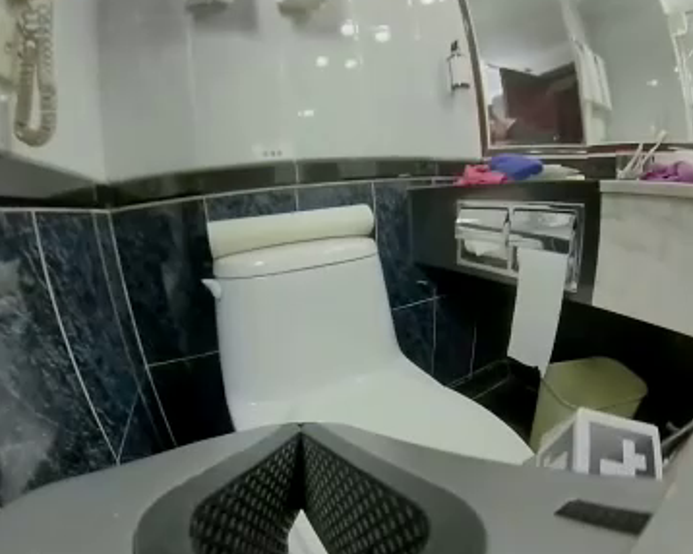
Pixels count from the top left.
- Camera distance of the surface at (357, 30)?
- 69.7 cm.
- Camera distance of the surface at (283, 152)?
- 68.3 cm.
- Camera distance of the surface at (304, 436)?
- 9.6 cm.
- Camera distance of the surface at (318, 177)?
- 73.7 cm.
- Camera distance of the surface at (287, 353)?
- 57.1 cm.
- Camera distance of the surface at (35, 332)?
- 21.2 cm.
